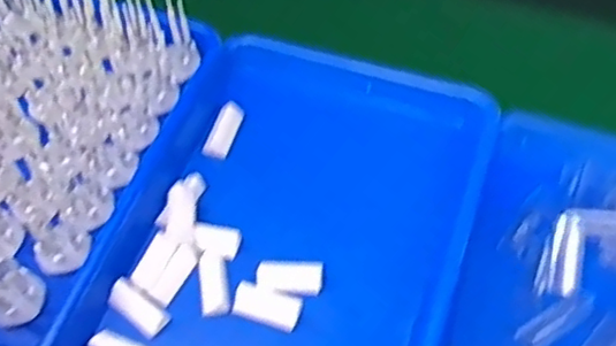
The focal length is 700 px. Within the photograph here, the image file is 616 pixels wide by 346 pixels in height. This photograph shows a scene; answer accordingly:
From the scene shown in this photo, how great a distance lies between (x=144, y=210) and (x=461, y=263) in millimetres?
241

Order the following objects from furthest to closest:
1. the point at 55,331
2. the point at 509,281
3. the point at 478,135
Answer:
1. the point at 478,135
2. the point at 509,281
3. the point at 55,331

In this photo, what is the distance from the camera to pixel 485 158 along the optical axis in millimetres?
557

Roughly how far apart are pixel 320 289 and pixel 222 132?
163 millimetres

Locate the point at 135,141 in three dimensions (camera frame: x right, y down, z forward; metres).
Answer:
(-0.141, -0.025, 0.564)

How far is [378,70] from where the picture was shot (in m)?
0.622

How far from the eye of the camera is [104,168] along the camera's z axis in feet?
1.803

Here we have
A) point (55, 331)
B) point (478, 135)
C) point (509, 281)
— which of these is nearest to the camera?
point (55, 331)

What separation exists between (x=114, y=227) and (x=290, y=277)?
0.135 m

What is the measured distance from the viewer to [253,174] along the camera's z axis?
0.580m

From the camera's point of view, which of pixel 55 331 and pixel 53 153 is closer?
pixel 55 331

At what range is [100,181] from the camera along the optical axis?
21.28 inches

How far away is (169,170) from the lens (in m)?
0.559

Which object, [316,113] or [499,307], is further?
[316,113]

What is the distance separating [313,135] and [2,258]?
26.4 centimetres

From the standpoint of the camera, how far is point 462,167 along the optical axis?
21.91 inches

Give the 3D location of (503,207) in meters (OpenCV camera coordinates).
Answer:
(0.150, 0.027, 0.545)

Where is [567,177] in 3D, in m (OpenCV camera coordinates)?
(0.204, 0.004, 0.560)

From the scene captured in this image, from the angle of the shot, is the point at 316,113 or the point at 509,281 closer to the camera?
the point at 509,281

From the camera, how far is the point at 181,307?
0.504 meters

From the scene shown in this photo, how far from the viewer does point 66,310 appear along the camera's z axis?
47.5 centimetres

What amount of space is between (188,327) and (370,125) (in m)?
0.227

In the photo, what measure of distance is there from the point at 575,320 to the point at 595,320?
0.013 meters
